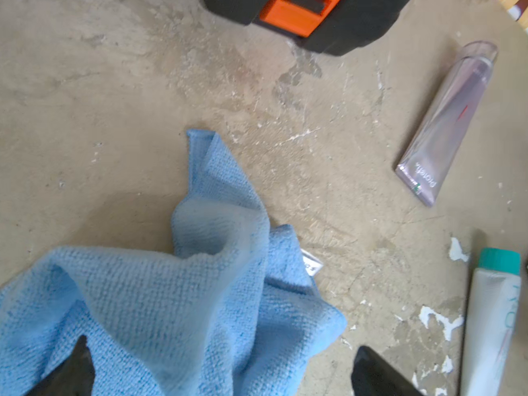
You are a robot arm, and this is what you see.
> Stitching this image onto the left end of a panorama, would the silver toothpaste tube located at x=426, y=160 sit nearer the stitch line than the far edge?
yes
> Is the silver toothpaste tube lost if only the left half of the frame is kept?
yes
